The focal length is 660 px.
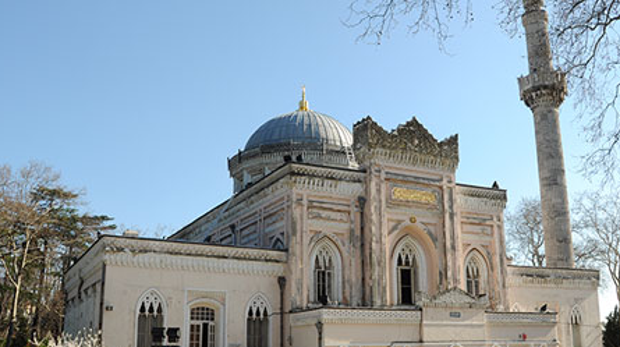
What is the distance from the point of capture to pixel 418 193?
97.3 feet

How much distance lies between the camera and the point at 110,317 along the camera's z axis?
2369 cm

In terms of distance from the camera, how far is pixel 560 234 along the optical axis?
3585cm

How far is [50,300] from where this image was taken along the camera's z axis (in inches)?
1759

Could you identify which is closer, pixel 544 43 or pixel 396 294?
pixel 396 294

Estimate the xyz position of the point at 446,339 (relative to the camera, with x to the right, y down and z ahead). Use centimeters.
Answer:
(536, 651, 2551)

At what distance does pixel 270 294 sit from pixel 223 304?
2031 millimetres

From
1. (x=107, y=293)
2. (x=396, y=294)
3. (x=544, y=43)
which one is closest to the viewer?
(x=107, y=293)

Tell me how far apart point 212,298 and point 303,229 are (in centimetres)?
459

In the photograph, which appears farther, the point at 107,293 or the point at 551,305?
the point at 551,305

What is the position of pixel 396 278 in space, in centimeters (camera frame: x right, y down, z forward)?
(384, 465, 2905)

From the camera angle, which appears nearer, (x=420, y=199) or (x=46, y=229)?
(x=420, y=199)

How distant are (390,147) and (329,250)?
17.8 feet

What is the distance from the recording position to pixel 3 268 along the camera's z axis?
42.0 meters

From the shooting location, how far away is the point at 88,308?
27053 mm

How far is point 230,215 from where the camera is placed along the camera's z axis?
3375cm

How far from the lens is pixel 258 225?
30.4m

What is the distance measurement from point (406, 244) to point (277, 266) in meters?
6.37

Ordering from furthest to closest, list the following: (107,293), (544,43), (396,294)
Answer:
(544,43) > (396,294) > (107,293)

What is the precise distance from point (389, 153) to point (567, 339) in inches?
552

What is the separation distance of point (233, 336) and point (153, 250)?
4528mm

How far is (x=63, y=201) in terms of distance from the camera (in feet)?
147

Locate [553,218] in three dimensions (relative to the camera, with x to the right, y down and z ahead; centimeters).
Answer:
(1357, 248, 3615)
